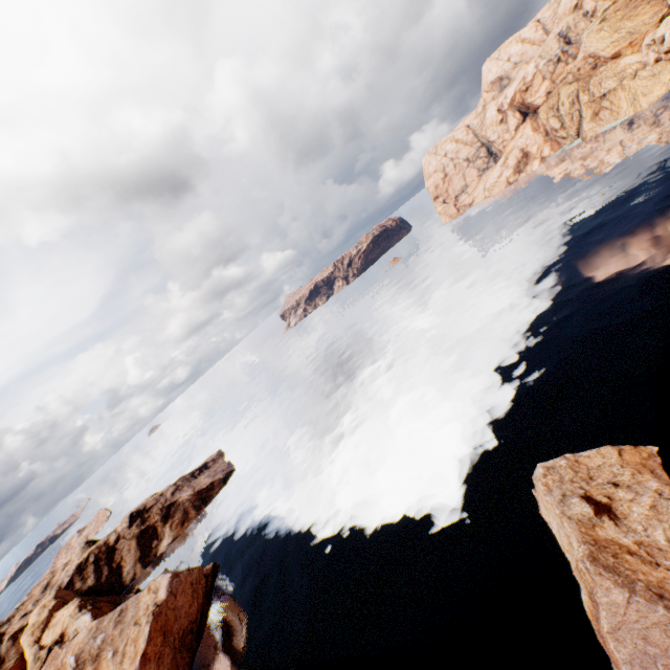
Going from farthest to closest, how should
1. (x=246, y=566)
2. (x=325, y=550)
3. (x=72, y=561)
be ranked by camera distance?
1. (x=72, y=561)
2. (x=246, y=566)
3. (x=325, y=550)

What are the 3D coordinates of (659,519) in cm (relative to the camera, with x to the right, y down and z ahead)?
(1977, 1127, 2044)

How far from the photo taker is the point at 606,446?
25125 millimetres

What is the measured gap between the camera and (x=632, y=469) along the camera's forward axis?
2306 centimetres

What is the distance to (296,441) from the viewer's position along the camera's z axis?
67.6 metres

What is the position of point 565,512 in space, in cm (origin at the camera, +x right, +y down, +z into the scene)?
(1568, 1205, 2275)

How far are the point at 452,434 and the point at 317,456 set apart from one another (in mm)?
25798

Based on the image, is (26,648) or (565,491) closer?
(565,491)

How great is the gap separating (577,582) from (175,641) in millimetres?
41465

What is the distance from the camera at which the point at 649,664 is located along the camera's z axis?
53.7 ft

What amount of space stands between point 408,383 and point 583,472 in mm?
31287

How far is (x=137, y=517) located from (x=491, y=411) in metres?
74.6

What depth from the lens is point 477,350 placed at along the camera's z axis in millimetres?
49438

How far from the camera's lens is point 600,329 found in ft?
120

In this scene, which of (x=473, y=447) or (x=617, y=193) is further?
(x=617, y=193)

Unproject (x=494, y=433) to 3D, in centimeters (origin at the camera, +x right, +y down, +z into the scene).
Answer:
(1664, 1031, 3491)

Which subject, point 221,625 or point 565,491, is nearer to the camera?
point 565,491

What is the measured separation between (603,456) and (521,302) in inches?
1252

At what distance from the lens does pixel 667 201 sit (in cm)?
4684

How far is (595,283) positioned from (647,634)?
1520 inches

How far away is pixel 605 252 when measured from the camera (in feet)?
155

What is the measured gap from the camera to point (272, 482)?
60469 mm

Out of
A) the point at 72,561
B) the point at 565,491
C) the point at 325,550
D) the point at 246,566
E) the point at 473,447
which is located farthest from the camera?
the point at 72,561
